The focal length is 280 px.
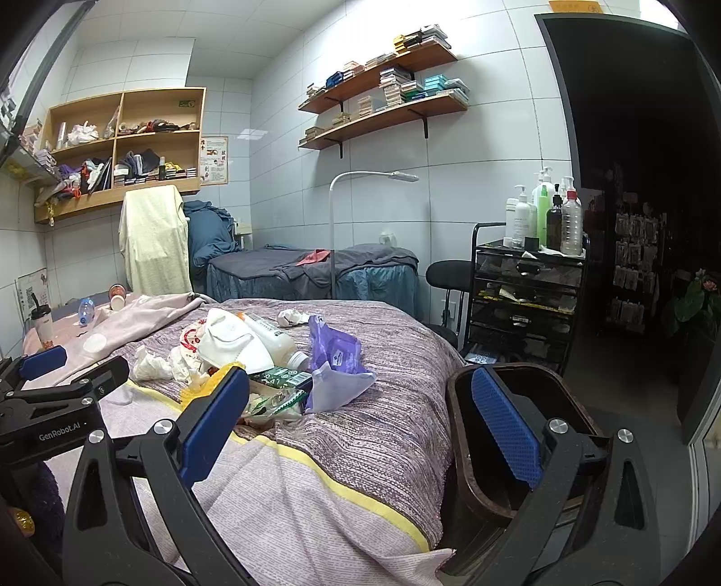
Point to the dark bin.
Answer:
(469, 451)

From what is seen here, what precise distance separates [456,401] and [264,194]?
9.369 ft

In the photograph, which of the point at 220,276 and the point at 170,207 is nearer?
the point at 170,207

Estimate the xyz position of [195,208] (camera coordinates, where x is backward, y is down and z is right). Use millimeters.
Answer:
(-2315, -824, -1650)

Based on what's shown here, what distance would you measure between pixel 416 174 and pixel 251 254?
1441 millimetres

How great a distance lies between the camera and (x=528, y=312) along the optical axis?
677 mm

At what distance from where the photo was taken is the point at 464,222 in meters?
1.244

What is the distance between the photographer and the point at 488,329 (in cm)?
78.6

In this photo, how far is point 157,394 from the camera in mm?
271

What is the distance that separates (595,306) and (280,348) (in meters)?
3.395

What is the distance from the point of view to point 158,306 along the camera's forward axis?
2.325 feet

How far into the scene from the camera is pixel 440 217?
1333mm

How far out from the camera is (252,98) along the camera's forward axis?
8.554 feet

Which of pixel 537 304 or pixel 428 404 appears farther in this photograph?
pixel 537 304

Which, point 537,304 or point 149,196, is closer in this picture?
point 537,304

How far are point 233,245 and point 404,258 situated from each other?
179.6 centimetres

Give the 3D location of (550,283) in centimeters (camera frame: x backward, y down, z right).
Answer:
(-61.2, -2.2, 49.9)

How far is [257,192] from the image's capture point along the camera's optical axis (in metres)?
2.791
